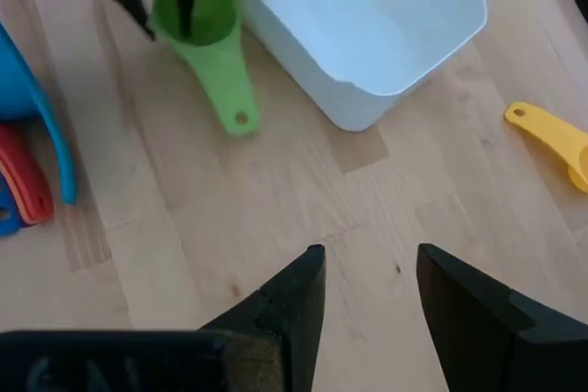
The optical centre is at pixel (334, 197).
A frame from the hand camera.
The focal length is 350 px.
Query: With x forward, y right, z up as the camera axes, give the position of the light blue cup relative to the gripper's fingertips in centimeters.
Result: (12.1, -22.2, 8.4)
